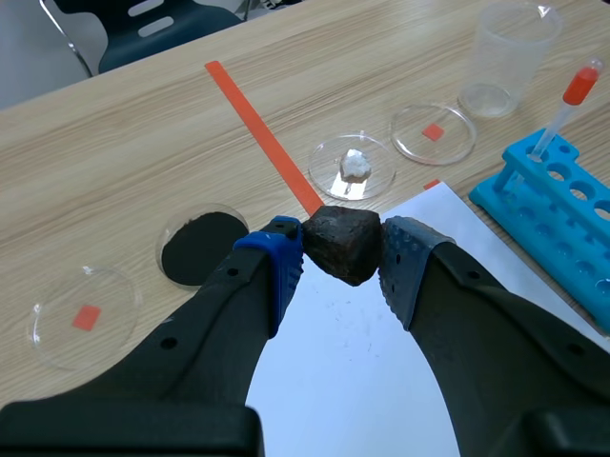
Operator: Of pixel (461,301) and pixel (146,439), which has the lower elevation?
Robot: pixel (461,301)
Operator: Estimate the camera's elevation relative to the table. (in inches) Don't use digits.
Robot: twelve inches
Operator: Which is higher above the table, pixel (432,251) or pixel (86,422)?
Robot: pixel (86,422)
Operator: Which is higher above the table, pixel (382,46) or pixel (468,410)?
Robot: pixel (468,410)
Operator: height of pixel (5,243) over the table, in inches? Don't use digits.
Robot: zero inches
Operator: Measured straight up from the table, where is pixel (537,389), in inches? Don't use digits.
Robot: nine inches
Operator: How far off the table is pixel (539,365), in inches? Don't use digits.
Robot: nine inches
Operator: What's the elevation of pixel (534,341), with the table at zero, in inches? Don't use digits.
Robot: nine inches
